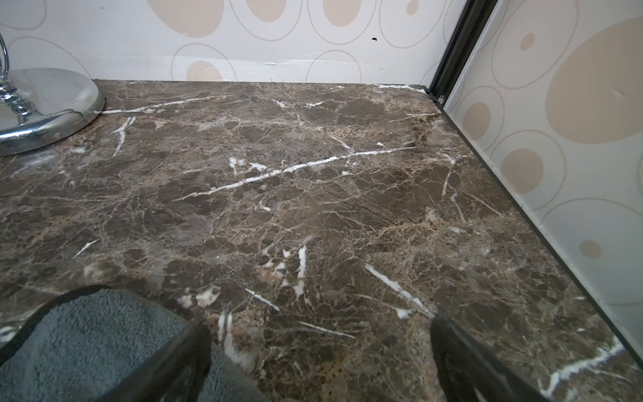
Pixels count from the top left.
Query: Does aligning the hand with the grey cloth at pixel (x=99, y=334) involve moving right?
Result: no
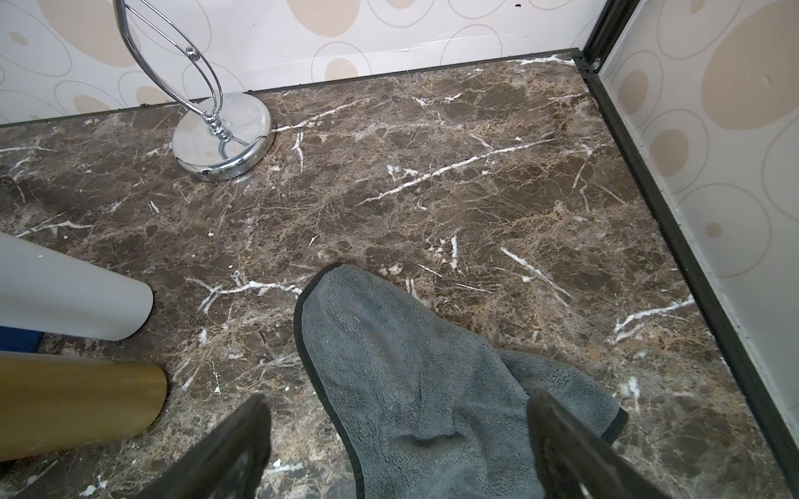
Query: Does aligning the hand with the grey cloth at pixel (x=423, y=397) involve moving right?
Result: yes
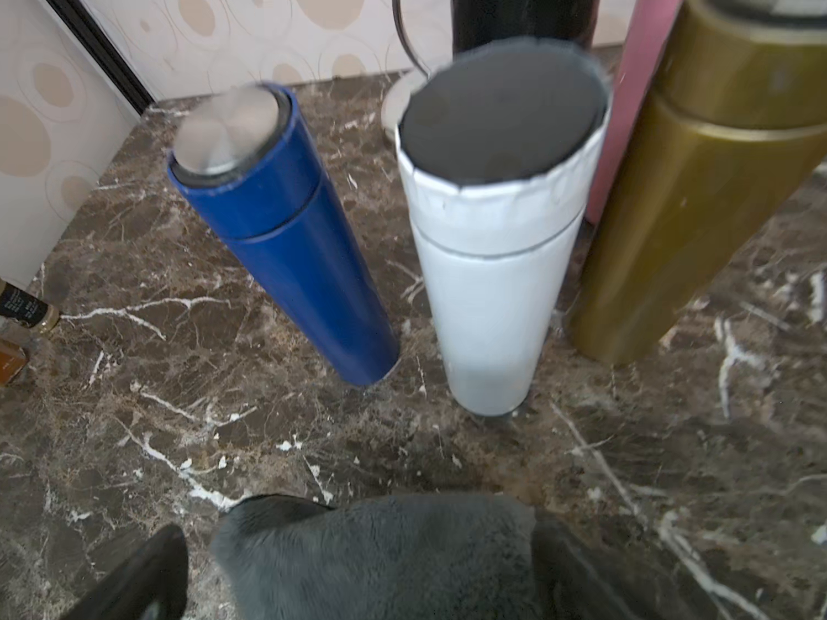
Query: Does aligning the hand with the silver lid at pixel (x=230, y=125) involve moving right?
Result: no
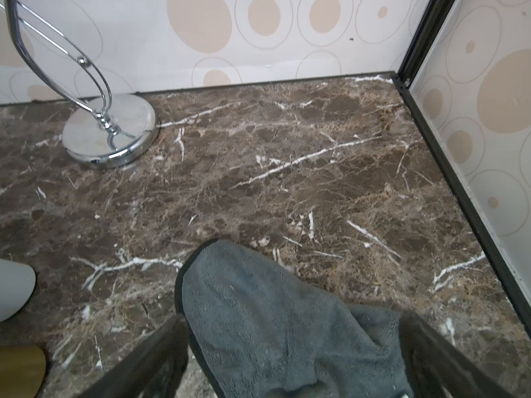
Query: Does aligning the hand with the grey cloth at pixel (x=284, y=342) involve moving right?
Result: no
